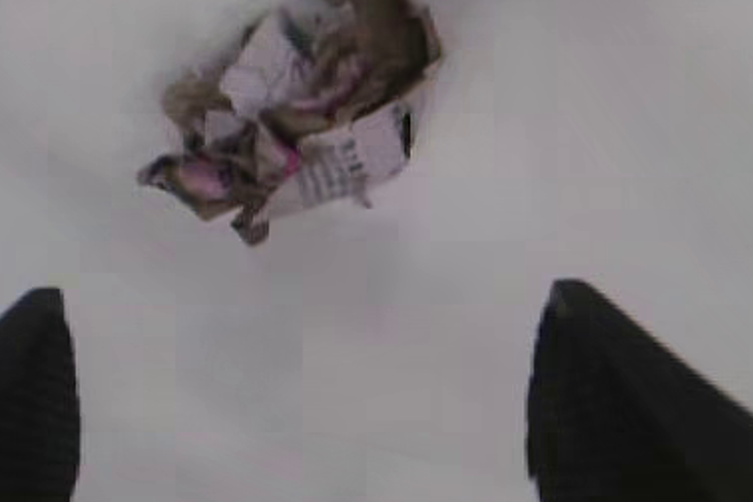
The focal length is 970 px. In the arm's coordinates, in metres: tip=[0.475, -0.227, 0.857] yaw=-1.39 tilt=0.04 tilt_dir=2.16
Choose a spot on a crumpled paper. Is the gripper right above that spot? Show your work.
Crumpled paper: pixel (299, 112)
Where the gripper would land: (302, 154)
Error right in the picture: about -0.001 m
Error up in the picture: about 0.007 m
Picture right, in the arm's axes = (cos(yaw), sin(yaw)) = (cos(-1.39), sin(-1.39)) = (0.180, -0.984)
Picture up, in the arm's axes = (-sin(yaw), cos(yaw)) = (0.984, 0.180)
Move = error right * picture right + error up * picture up = -0.001 * (0.180, -0.984) + 0.007 * (0.984, 0.180) = (0.007, 0.002) m
Goal = tip + move = (0.475, -0.227) + (0.007, 0.002) = (0.482, -0.225) m
Length of the move = sqrt(0.007^2 + 0.002^2) = 0.007 m
Lined up (within 0.02 m)? 0.007 < 0.02, so yes
